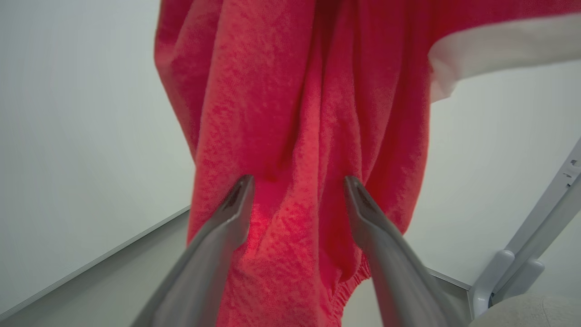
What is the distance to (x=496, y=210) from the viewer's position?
573mm

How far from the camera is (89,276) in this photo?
670 millimetres

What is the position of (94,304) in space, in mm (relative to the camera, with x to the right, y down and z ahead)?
(-558, 351, 599)

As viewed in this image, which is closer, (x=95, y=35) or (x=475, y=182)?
(x=95, y=35)

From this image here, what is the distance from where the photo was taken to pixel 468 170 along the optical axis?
1.894 ft

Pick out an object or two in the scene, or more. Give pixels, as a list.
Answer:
- garment (295, 114)

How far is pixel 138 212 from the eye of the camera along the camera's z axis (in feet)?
2.199

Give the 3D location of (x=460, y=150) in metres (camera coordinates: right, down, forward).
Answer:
(0.441, -0.077, 0.573)

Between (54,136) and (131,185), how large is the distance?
219 mm

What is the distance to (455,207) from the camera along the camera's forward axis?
2.039 feet

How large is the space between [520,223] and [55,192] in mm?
1126

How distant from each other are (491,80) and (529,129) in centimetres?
14.4

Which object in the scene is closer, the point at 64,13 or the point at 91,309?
the point at 64,13

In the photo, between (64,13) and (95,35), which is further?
(95,35)

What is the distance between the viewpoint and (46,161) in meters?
0.437

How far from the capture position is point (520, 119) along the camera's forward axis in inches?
19.31

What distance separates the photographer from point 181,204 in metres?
0.818

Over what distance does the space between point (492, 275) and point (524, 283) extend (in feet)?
0.257
